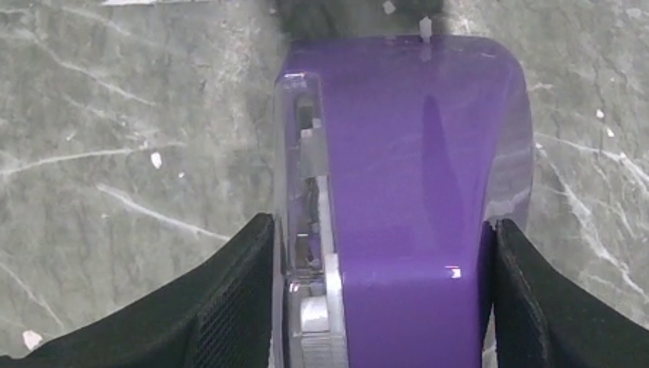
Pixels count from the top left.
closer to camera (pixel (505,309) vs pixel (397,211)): pixel (505,309)
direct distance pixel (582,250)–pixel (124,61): 25.5 centimetres
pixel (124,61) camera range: 34.3 centimetres
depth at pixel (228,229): 32.7 centimetres
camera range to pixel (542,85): 31.0 centimetres
